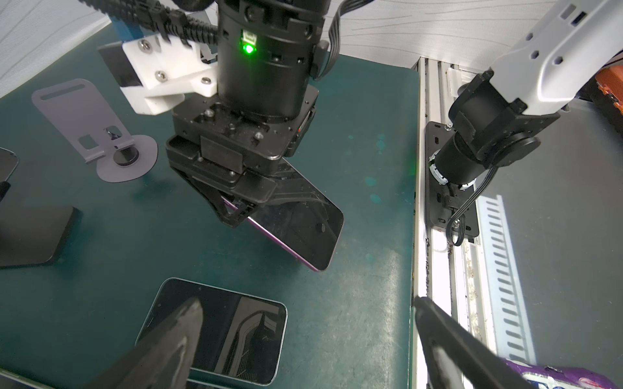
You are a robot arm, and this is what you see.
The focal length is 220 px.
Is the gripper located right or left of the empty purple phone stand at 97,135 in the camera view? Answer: right
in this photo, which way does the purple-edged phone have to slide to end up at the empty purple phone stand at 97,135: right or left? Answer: left
